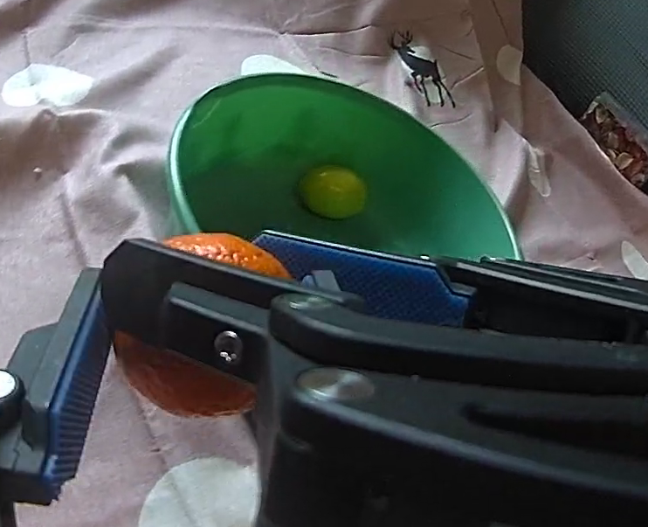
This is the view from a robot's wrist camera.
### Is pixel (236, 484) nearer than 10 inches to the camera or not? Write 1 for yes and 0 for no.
1

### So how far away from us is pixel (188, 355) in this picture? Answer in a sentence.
I'd estimate 3.2 inches.

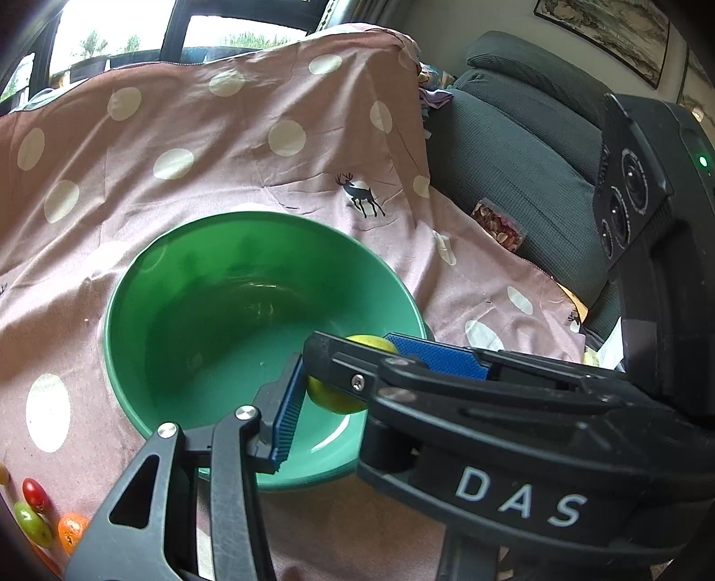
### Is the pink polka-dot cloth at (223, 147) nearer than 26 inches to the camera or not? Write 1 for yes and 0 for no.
1

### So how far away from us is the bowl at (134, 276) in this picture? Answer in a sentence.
I'd estimate 5.2 inches.

